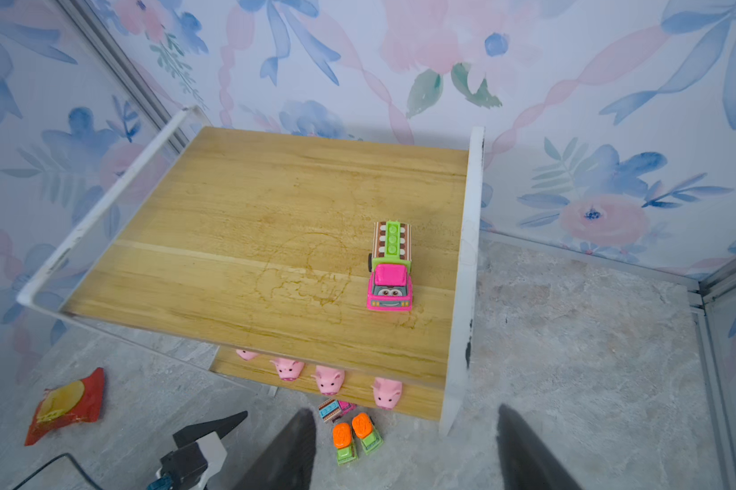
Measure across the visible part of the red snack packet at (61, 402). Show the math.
Physical span ≈ 6.4 cm
Endpoints: (56, 388), (71, 424)
Span in pixels = √((71 − 56)² + (424 − 388)²) = 39 px
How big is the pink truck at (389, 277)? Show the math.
Physical span ≈ 5.5 cm
Endpoints: (389, 221), (389, 310)
Span in pixels = 310 − 221 = 89 px
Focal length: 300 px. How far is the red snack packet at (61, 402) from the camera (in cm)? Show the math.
Depth = focal length × physical span / span in pixels = 300 × 6.4 / 39 = 49.2 cm
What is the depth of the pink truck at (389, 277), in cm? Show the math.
Depth = focal length × physical span / span in pixels = 300 × 5.5 / 89 = 18.5 cm
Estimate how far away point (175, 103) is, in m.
0.66
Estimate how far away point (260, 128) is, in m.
0.65
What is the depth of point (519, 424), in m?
0.08
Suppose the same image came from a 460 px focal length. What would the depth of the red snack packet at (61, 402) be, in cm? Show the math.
Depth = focal length × physical span / span in pixels = 460 × 6.4 / 39 = 75.5 cm
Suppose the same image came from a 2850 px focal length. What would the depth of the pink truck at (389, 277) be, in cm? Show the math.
Depth = focal length × physical span / span in pixels = 2850 × 5.5 / 89 = 176.1 cm
